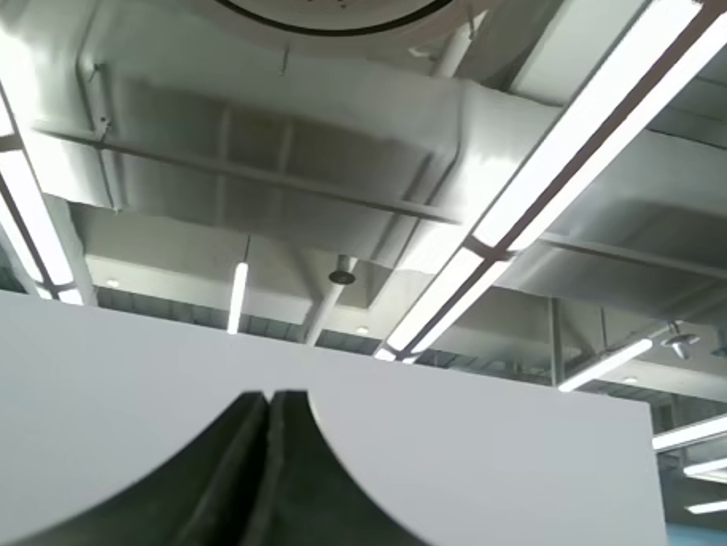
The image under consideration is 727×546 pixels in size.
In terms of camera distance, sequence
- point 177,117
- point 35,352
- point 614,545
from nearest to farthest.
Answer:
point 35,352, point 614,545, point 177,117

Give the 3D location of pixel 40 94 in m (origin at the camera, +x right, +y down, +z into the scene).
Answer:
(-1.212, -0.669, 2.236)

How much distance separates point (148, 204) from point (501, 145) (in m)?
1.617

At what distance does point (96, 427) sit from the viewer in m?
0.514

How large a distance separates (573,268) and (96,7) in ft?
7.460

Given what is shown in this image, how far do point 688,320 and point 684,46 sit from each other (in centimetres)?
225.7

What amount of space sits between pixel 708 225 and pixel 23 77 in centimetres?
270.6

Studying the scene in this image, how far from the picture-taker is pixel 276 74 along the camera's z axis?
2220mm

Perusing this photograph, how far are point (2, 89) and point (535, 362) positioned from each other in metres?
3.625

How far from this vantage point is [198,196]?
107.71 inches

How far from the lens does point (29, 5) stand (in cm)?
207.4

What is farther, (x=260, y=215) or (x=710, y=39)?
(x=260, y=215)

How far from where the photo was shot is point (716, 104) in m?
2.498

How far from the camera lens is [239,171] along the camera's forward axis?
2501 mm

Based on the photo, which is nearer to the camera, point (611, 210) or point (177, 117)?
point (177, 117)

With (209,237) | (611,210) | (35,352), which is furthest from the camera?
(209,237)

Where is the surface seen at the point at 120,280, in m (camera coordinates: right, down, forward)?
(-1.586, 0.050, 3.965)

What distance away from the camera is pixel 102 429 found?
1.688 feet

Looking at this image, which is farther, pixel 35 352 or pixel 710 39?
pixel 710 39

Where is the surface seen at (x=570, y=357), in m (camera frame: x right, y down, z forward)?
(1.410, 0.572, 4.274)

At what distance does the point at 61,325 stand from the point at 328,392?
0.246 metres

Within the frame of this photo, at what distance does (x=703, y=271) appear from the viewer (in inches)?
109.66

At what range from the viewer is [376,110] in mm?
2265
